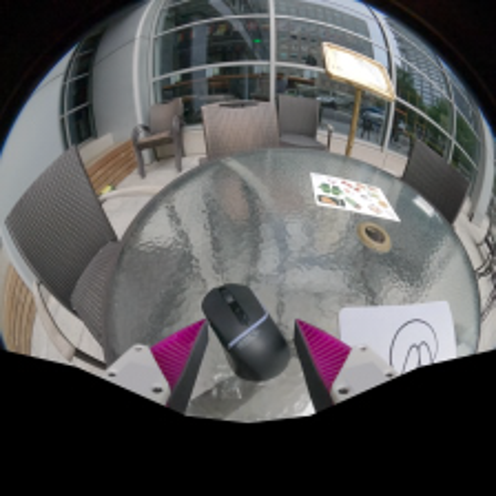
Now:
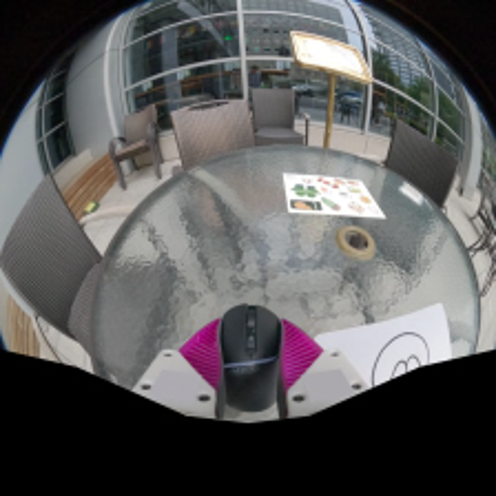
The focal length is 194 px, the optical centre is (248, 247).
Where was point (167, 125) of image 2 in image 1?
[191, 120]
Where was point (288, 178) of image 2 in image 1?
[316, 177]
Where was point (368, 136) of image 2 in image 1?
[387, 153]
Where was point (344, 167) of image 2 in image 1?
[365, 175]
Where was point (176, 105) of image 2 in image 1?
[202, 101]
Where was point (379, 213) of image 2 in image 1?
[394, 217]
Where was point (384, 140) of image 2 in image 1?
[401, 159]
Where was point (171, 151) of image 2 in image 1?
[193, 147]
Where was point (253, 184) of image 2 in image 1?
[283, 178]
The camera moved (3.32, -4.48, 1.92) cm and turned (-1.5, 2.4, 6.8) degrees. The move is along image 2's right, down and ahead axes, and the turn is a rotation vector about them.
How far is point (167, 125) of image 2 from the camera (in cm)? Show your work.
In image 1: (191, 120)
Lens distortion: too large to triangulate
Estimated depth ≈ 252.7 cm
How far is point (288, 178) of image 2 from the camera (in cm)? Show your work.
In image 1: (316, 177)
Lens distortion: too large to triangulate
Estimated depth ≈ 43.6 cm
